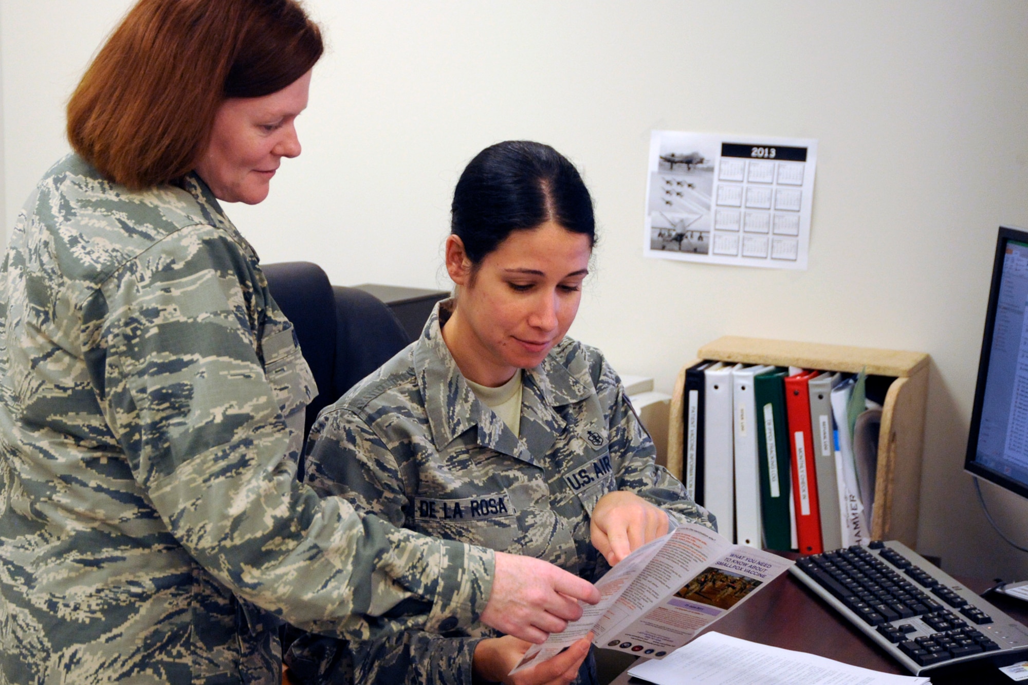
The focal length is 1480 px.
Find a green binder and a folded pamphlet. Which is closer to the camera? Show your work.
Green binder: pixel (774, 458), depth: about 217.6 cm
Folded pamphlet: pixel (667, 593), depth: about 142.7 cm
Depths: 142.7 < 217.6
Closer: folded pamphlet
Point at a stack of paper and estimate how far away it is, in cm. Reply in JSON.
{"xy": [755, 667], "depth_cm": 150.0}
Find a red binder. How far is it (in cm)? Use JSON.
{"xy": [802, 464], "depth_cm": 216.5}
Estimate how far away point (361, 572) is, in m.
1.32
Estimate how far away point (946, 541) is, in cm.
229.1
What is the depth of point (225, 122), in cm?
135.0
